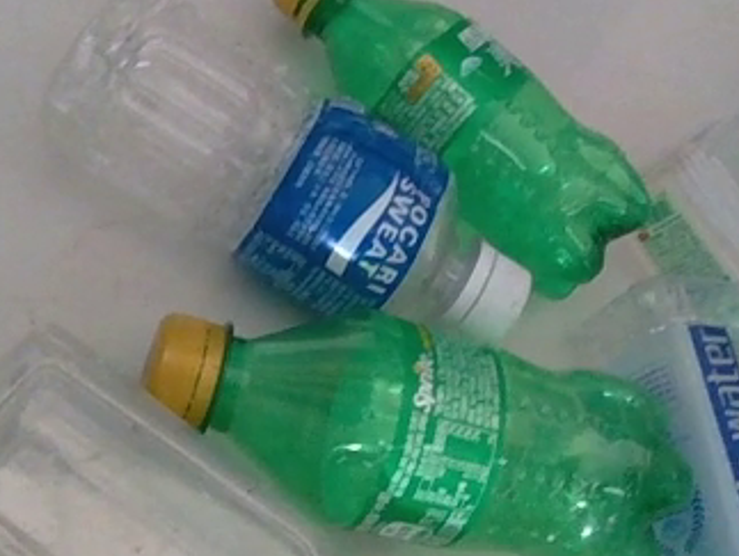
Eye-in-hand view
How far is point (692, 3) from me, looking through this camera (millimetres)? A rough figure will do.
~498 millimetres.

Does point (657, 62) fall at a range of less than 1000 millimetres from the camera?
Yes.

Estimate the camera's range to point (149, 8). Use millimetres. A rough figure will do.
~260 millimetres.

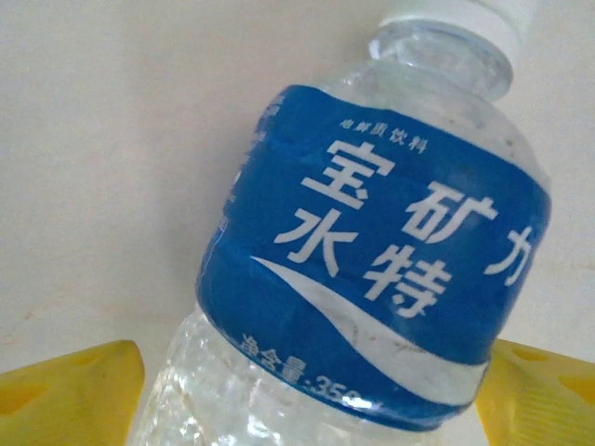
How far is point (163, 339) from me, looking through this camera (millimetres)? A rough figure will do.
~115 millimetres.

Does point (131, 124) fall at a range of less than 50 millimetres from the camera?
No.

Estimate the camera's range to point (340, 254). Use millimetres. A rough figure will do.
~59 millimetres.

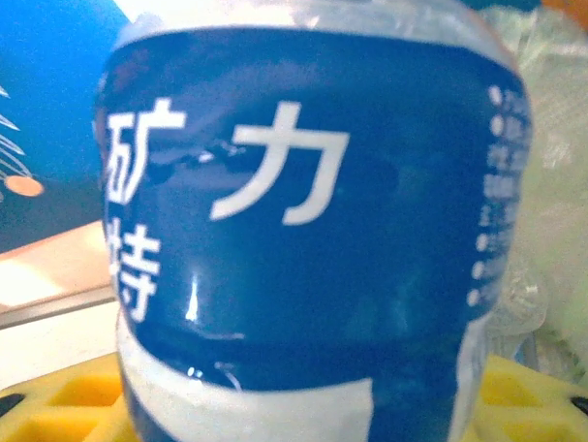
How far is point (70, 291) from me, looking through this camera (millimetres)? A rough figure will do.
~621 millimetres.

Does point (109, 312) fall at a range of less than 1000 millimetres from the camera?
Yes.

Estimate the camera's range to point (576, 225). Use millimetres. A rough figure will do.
~205 millimetres.

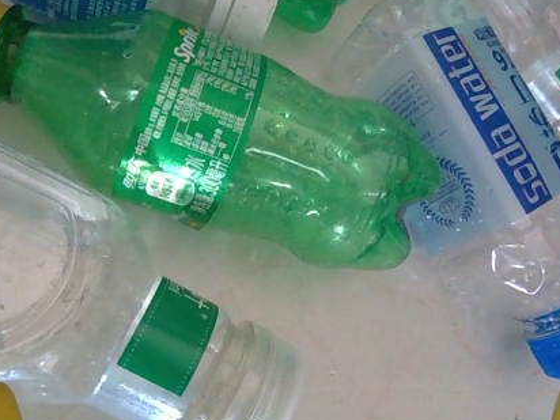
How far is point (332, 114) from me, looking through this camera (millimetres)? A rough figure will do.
~168 millimetres.

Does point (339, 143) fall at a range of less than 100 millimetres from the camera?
No.

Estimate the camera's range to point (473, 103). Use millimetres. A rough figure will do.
~194 millimetres.

